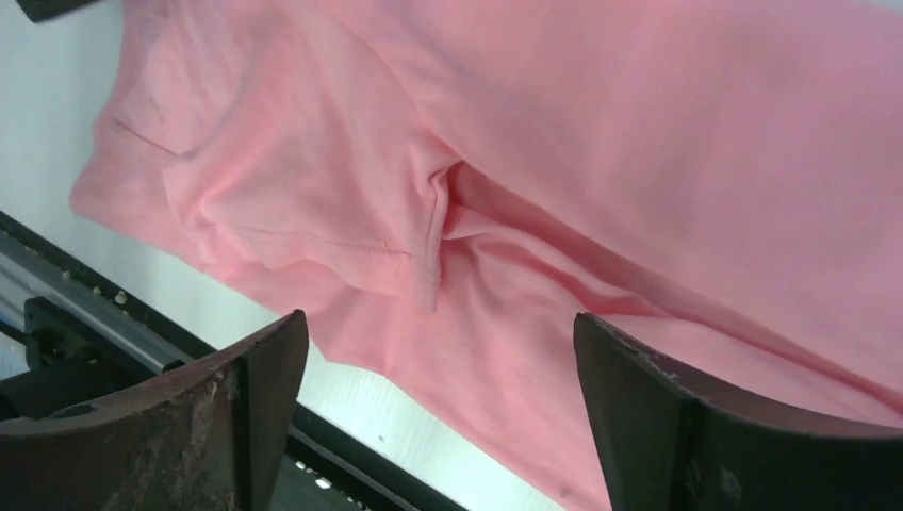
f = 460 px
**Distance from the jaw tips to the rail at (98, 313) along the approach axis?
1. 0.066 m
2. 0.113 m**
2.

